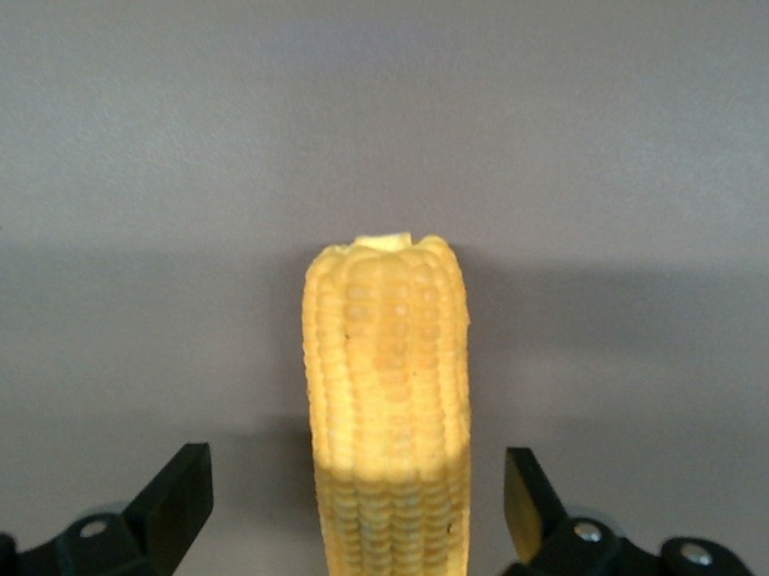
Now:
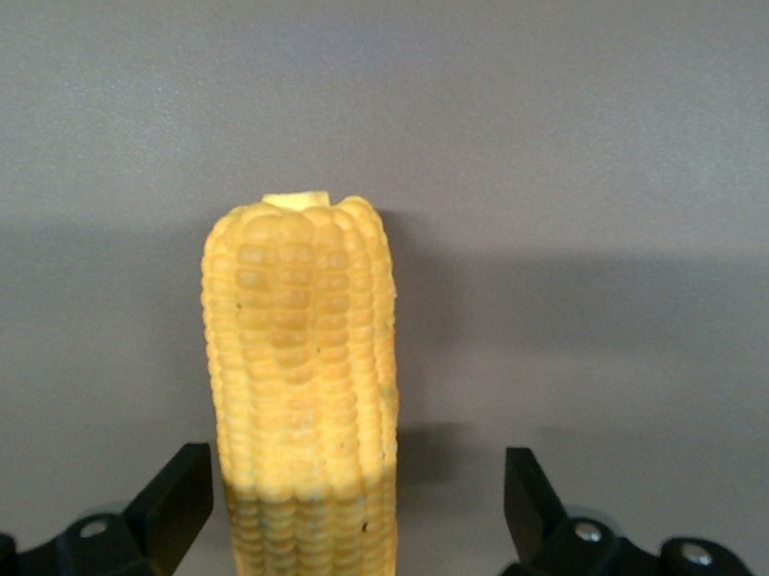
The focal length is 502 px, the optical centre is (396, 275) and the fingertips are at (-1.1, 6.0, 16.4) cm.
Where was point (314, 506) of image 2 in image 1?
[409, 509]
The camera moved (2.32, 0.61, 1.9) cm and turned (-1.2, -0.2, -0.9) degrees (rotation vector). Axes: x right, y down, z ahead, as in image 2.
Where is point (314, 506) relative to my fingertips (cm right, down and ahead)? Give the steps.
Match in image 1: (409, 509)
Lens distortion: small
Corrected for the turn = (409, 509) rotated by (1.2, 0.2, 0.9) degrees = (407, 497)
Disparity in x = 407 - 314 = 93 px
Pixels from centre = 407 - 396 = 11 px
Depth = (focal length * move right - pixels from centre * move ahead) / disparity = (502 * 2.32 - 11 * 1.9) / 93 = (1164.64 - 20.9) / 93 = 1143.74 / 93 = 12.3 cm
Right of the camera = (x - centre x) * depth / focal length = (314 - 396) * 12.3 / 502 = -2.0 cm
Down from the camera = (y - centre y) * depth / focal length = (506 - 275) * 12.3 / 502 = 5.7 cm
Offset = (right, down, depth) - fingertips = (-2.0, 5.7, 12.3) - (-1.1, 6.0, 16.4) = (-0.9, -0.3, -4.1) cm
Is that point where the fingertips would close? maybe
